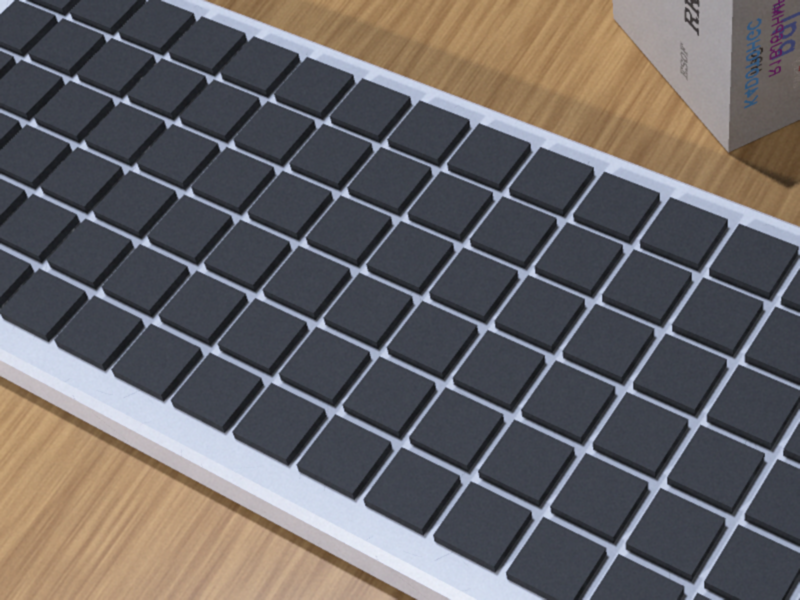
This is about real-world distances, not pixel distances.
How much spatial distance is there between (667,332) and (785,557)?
6.7 cm

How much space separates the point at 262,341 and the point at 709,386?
109 mm

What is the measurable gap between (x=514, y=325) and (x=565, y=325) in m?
0.012

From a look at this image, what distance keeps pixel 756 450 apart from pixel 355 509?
0.091m

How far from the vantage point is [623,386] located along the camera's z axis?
1.307 feet

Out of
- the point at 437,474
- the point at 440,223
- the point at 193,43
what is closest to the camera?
the point at 437,474

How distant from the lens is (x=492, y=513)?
0.379 metres

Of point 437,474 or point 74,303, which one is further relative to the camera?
point 74,303

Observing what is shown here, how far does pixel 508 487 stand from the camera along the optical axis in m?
0.383

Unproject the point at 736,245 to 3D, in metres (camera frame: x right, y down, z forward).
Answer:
(0.082, -0.013, 0.415)

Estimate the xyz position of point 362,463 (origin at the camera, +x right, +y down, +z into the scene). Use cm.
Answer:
(-0.9, 3.8, 39.1)

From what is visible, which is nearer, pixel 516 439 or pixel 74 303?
pixel 516 439

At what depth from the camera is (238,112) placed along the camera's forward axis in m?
0.466

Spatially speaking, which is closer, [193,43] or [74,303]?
[74,303]

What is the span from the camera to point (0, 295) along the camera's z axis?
437 mm

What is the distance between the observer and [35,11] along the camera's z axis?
50.3 cm

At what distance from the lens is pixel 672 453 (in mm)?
385

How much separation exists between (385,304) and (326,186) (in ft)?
0.152

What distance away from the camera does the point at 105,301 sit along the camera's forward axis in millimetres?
431

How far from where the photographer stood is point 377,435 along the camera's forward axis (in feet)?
1.298

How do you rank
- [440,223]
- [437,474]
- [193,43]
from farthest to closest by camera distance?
[193,43] > [440,223] > [437,474]

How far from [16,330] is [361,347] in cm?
9.0

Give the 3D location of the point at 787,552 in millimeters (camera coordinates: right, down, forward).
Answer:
(83, 54, 363)
